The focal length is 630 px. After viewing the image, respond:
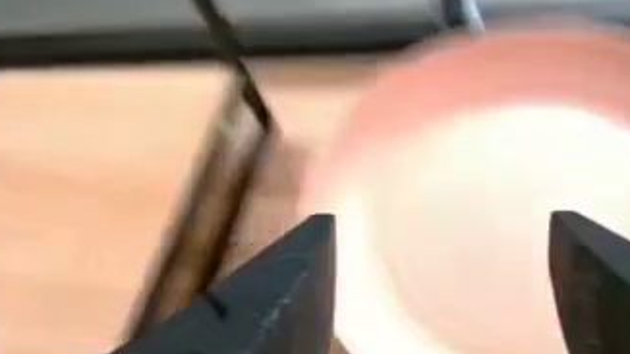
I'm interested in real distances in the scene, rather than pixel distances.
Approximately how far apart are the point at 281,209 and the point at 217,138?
47 mm

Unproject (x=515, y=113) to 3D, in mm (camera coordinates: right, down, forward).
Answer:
(101, -32, 307)

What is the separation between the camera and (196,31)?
0.402m

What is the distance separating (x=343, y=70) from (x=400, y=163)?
8.0 centimetres

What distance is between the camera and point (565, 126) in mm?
293

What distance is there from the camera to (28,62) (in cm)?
43.4

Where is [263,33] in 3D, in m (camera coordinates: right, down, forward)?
(-0.030, -0.086, 0.379)

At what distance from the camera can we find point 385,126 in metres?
0.311

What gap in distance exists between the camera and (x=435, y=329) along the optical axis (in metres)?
0.257

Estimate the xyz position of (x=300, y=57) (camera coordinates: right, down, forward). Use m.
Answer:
(-0.008, -0.072, 0.376)

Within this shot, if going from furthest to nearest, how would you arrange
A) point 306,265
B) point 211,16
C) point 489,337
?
point 211,16
point 489,337
point 306,265

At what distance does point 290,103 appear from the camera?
0.357 metres

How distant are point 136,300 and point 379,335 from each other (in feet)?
0.322

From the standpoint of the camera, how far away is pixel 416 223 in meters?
0.289

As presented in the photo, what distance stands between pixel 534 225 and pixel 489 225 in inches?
0.76

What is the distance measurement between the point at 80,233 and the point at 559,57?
0.242 m

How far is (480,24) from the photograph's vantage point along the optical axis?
1.036 ft

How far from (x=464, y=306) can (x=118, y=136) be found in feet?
0.619

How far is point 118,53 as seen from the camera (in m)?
0.405

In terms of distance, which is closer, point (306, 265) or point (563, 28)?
point (306, 265)

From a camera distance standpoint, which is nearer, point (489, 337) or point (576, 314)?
point (576, 314)

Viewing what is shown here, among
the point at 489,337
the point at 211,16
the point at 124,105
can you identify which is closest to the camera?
the point at 489,337

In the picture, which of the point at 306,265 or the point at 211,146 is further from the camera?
the point at 211,146
